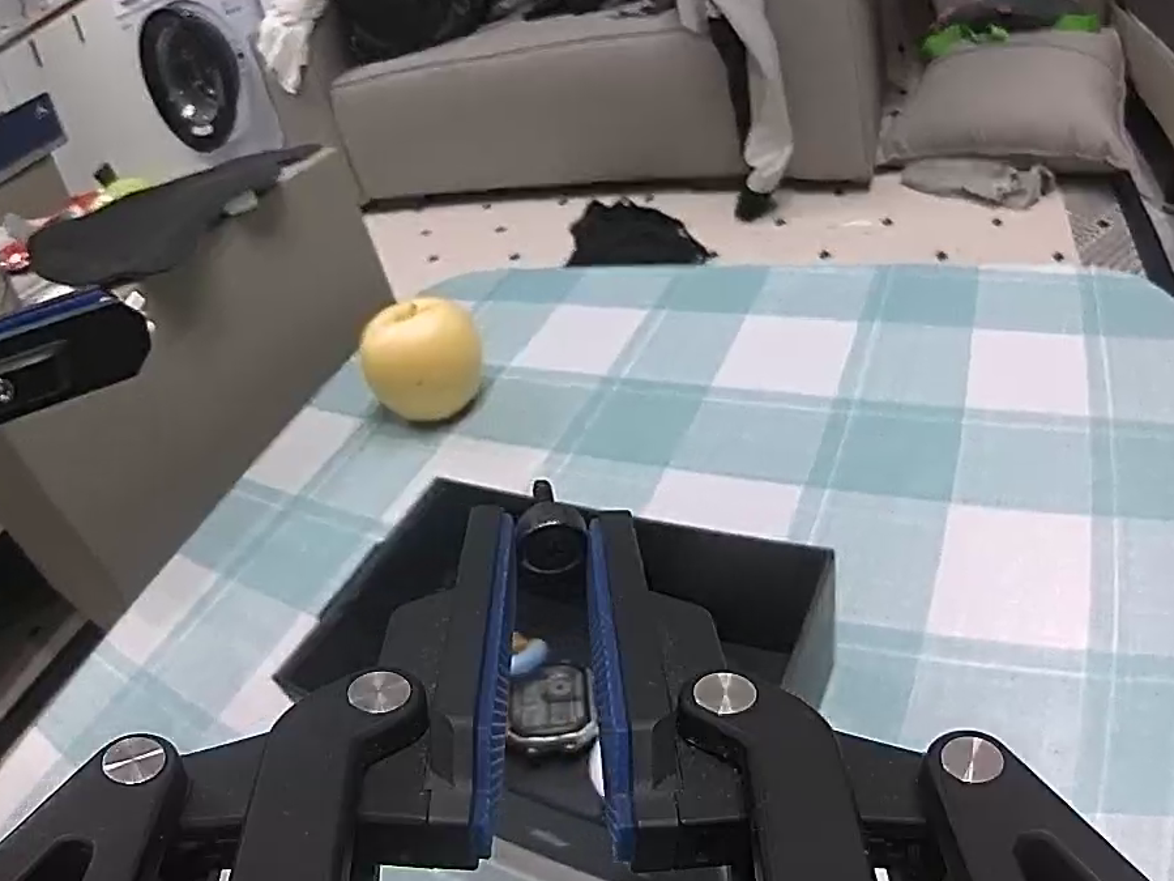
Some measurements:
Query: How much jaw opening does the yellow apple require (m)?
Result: 0.074 m
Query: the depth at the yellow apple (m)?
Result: 0.472 m
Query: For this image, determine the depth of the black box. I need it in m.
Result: 0.282 m
